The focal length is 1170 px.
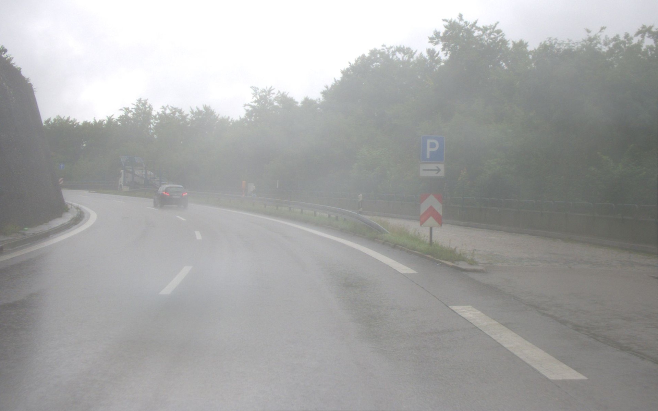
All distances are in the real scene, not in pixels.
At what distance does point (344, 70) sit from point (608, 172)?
72.9 feet

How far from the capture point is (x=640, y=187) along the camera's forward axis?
45794 millimetres

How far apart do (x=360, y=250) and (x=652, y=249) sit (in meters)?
10.0

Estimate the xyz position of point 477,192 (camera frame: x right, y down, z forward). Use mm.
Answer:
(3420, -207, 26609)

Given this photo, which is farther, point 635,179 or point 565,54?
point 565,54

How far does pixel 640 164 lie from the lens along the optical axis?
4628 centimetres

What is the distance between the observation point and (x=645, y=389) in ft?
29.2

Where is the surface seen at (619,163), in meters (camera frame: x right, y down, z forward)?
(11.51, -1.46, 46.12)

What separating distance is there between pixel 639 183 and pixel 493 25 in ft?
72.4

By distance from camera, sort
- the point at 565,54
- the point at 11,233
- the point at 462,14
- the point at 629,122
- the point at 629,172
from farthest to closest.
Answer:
the point at 565,54
the point at 629,122
the point at 629,172
the point at 11,233
the point at 462,14

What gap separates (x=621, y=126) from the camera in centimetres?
5126

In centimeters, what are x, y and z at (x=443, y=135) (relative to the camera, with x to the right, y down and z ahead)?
(267, -148, 2675)

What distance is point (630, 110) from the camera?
5080 centimetres

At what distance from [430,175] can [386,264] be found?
223 cm

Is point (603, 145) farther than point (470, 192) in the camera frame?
Yes

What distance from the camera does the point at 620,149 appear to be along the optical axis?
184ft

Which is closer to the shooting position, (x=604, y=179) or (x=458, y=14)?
(x=458, y=14)

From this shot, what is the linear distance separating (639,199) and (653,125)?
518 centimetres

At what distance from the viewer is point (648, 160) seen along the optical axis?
152ft

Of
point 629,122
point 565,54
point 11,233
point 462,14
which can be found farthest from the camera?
point 565,54

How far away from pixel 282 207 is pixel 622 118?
28.1 meters

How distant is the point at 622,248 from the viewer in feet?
112

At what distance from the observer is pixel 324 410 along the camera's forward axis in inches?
319
